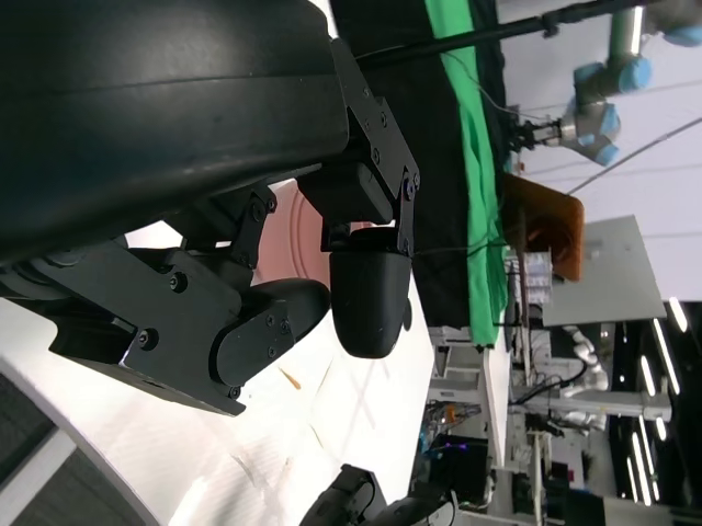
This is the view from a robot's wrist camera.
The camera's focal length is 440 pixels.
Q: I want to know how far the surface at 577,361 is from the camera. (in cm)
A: 277.4cm
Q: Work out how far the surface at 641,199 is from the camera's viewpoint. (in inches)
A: 85.2in
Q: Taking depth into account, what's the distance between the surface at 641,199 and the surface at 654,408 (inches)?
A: 49.2in
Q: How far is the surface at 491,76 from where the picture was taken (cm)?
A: 119.0cm
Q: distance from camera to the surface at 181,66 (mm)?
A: 61mm
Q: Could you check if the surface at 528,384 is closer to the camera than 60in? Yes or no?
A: no
